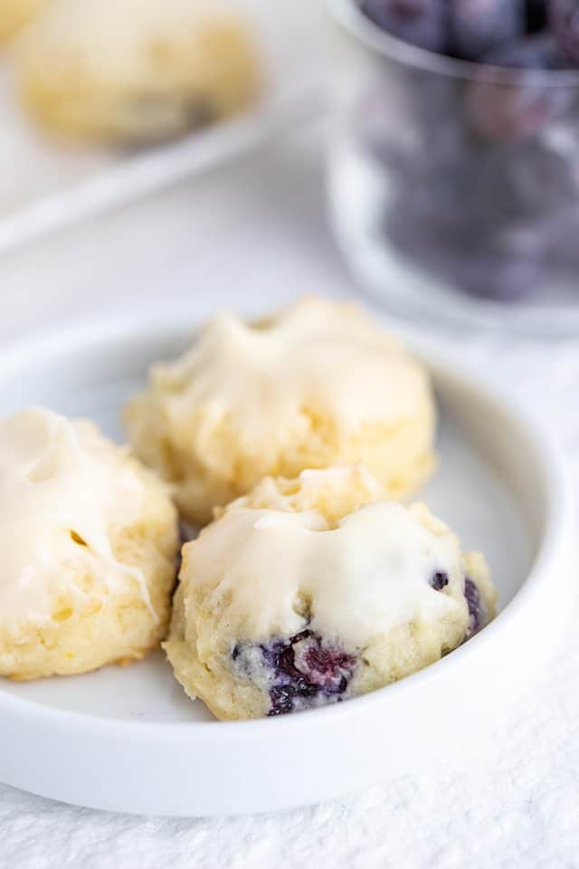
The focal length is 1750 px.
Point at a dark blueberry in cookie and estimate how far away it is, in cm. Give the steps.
Pixel: (298, 670)
Endpoints: (232, 657), (350, 678)
Span in pixels = √((350 − 232)² + (678 − 657)²) = 120 px
Real span ≈ 2.0 cm
Distance = focal length × real span / span in pixels = 1750 × 2.0 / 120 = 29.2 cm
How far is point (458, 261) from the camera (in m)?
0.431
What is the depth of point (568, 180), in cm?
40.1
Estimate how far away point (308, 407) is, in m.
0.342
